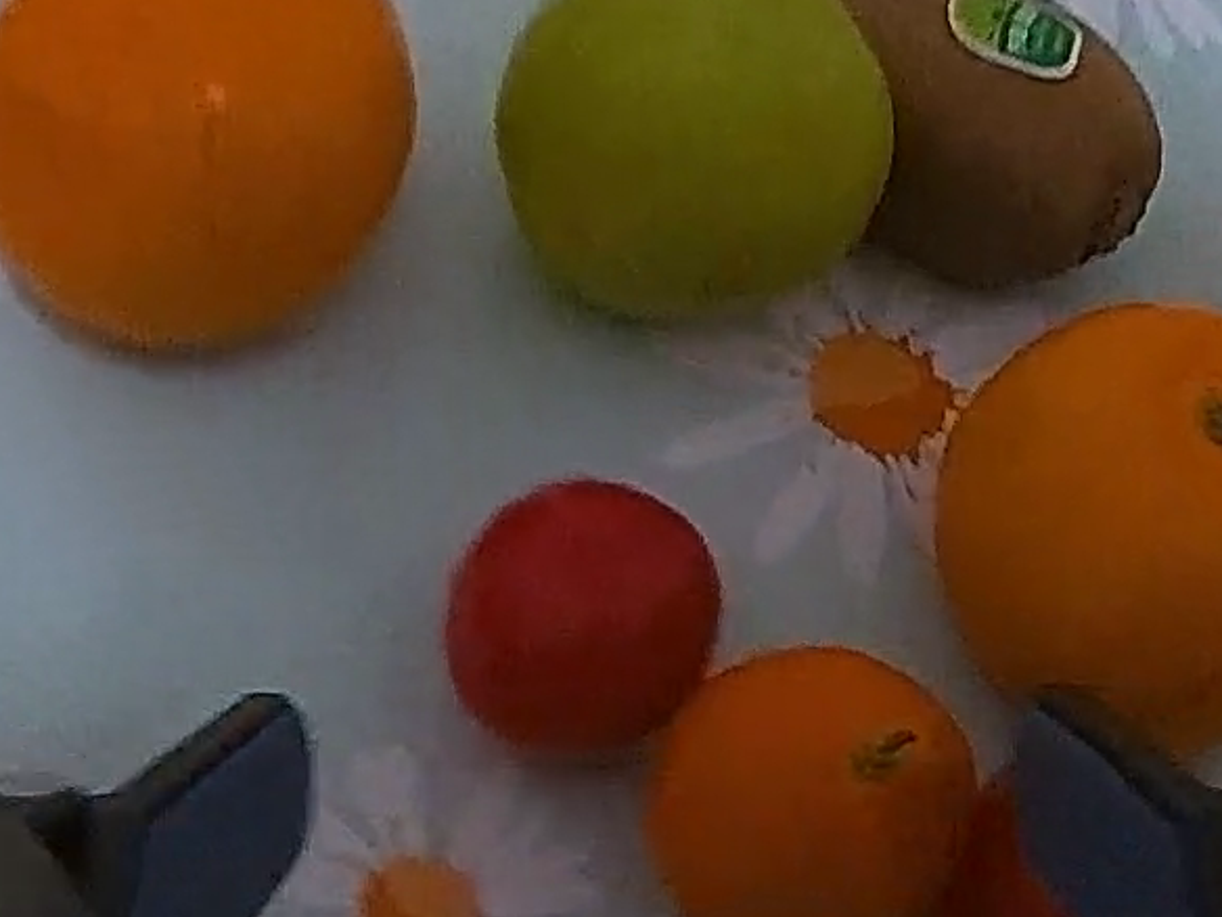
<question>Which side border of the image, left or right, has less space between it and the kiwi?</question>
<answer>Right</answer>
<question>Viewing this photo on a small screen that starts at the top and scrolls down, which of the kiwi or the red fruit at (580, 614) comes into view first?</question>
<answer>The kiwi</answer>
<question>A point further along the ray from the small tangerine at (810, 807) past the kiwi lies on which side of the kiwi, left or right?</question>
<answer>Right</answer>
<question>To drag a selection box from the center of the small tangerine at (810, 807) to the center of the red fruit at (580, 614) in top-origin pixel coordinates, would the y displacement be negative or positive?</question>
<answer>Negative</answer>
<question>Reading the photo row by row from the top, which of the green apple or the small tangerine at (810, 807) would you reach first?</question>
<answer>The green apple</answer>
